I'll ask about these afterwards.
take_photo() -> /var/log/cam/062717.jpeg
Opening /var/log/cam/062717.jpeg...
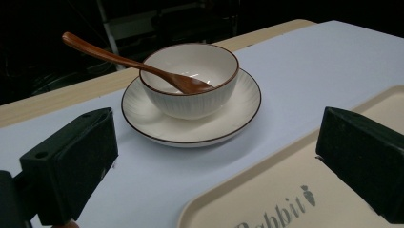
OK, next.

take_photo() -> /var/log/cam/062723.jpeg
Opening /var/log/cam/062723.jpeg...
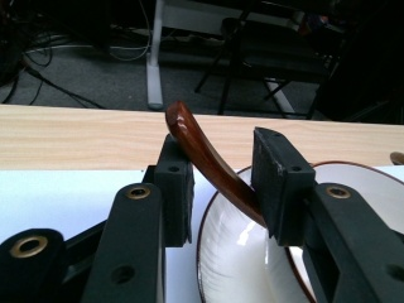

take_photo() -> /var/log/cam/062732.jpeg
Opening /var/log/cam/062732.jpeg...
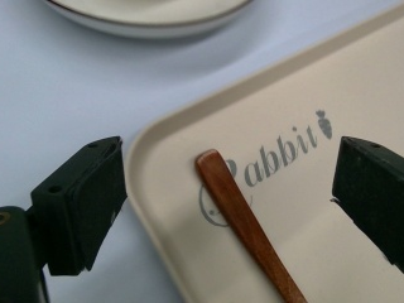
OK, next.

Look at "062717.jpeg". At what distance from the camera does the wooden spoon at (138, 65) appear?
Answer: 231 millimeters
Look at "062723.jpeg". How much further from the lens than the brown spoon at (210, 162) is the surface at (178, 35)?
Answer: 1713 millimeters
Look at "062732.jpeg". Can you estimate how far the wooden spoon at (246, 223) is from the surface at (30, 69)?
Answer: 155 millimeters
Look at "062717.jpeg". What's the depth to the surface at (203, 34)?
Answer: 1114 millimeters
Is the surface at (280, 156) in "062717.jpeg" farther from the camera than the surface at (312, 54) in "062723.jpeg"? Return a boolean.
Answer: false
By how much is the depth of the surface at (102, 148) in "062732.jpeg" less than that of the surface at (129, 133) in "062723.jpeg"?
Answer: 192 millimeters
